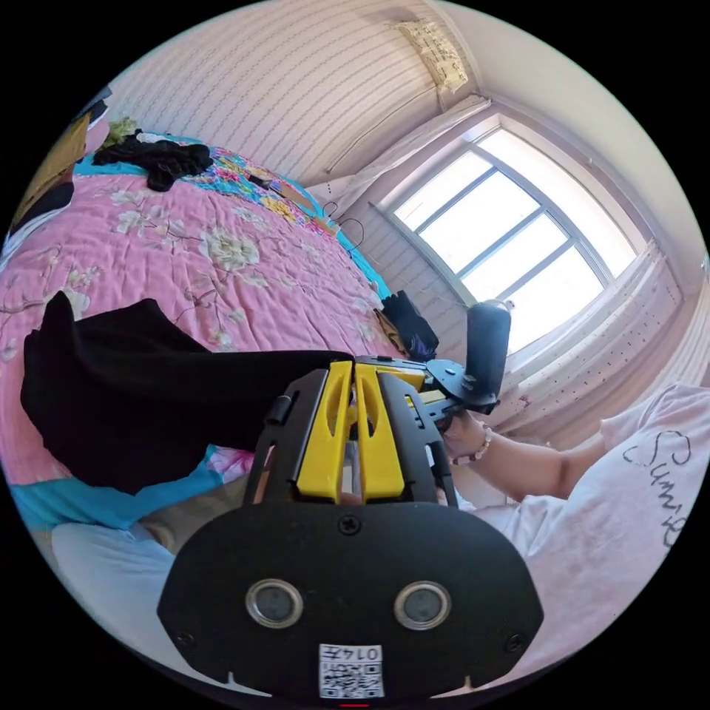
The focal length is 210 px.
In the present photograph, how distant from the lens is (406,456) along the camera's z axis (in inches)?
2.75

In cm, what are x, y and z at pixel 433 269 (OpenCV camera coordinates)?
(69.4, -84.7, 171.8)

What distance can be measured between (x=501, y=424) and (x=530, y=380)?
408 millimetres

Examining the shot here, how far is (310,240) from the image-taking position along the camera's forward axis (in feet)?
2.841

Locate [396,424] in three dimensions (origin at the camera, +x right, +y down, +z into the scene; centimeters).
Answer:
(1.6, 2.5, 8.3)

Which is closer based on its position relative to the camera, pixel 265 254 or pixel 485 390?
pixel 485 390

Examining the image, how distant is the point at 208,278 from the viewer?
353 mm

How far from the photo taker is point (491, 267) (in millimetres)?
1561

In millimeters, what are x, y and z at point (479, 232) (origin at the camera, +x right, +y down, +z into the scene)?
(1169, -1245, 1564)

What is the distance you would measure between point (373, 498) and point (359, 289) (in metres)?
0.974

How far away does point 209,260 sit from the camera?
38.4 centimetres

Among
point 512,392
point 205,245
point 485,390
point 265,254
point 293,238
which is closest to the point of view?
point 485,390

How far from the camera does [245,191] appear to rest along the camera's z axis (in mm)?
707

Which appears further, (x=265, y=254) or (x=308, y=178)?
(x=308, y=178)

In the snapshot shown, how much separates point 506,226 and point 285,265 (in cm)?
205.6

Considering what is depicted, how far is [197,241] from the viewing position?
1.231 ft

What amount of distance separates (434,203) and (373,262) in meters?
0.966

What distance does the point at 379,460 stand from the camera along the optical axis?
6.9 cm

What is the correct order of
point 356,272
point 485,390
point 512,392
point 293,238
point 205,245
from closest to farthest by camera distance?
point 485,390 < point 205,245 < point 293,238 < point 356,272 < point 512,392

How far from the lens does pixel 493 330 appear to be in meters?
0.164

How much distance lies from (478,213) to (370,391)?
2374 millimetres

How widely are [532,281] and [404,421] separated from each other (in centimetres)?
212.2
